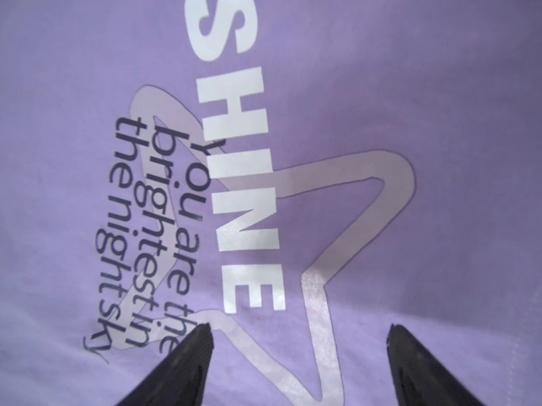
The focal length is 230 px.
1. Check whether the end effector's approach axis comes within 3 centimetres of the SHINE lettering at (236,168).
No
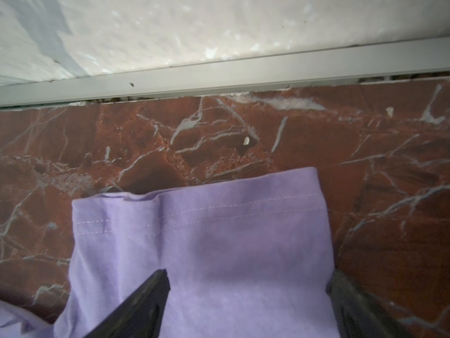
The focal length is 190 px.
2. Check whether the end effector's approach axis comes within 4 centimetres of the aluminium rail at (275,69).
No
